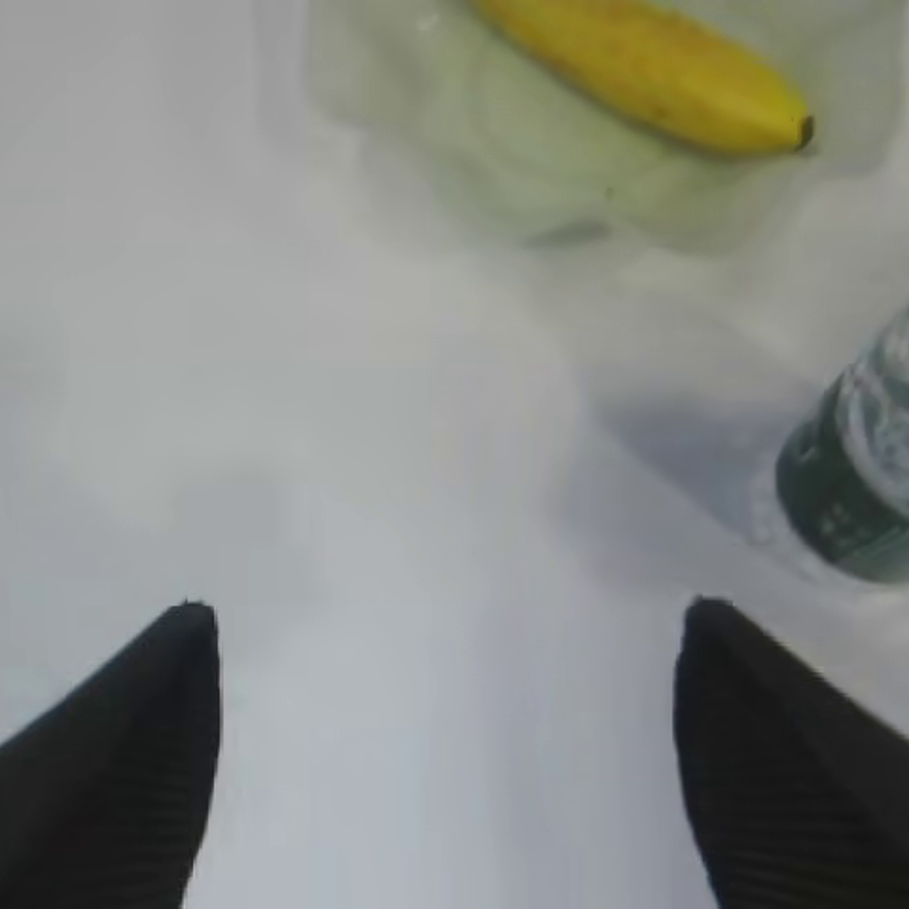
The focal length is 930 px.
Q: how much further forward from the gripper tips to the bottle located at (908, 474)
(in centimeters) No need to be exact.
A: 10 cm or so.
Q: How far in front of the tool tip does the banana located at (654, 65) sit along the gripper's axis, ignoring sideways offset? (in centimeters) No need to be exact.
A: That'd be 26 cm.
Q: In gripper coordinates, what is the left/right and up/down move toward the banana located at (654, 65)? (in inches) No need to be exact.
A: In the gripper's frame, pointing the fingers straight at the banana located at (654, 65) calls for a shift of 3 in to the right and 3 in up.
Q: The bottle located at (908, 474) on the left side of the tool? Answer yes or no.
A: no
